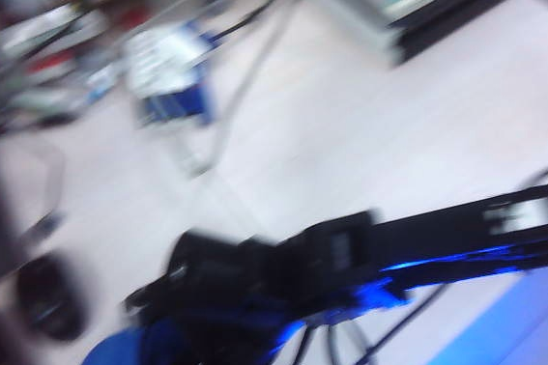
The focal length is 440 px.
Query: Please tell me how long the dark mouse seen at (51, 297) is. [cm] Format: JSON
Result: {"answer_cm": 10.2}
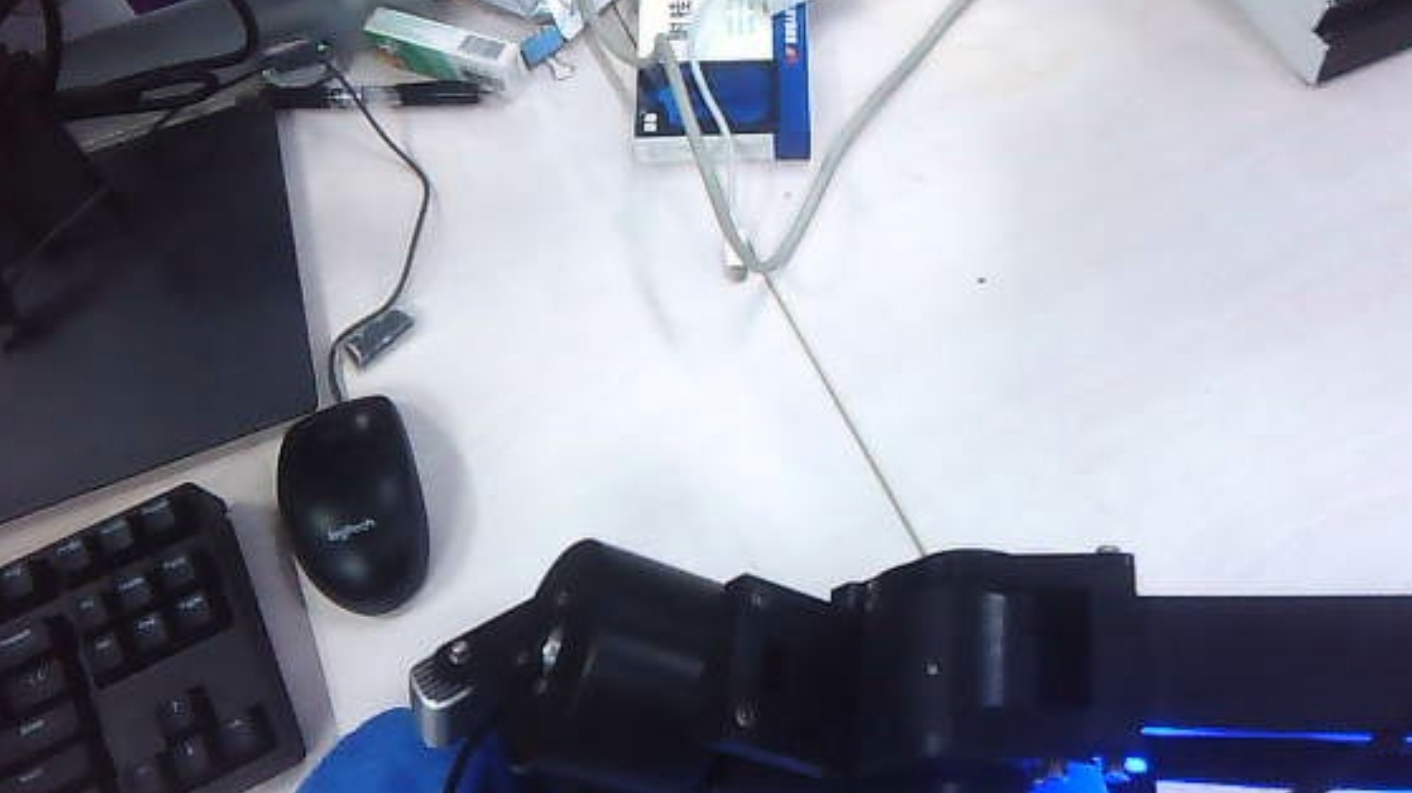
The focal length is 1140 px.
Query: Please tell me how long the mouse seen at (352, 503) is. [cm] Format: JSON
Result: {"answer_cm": 10.6}
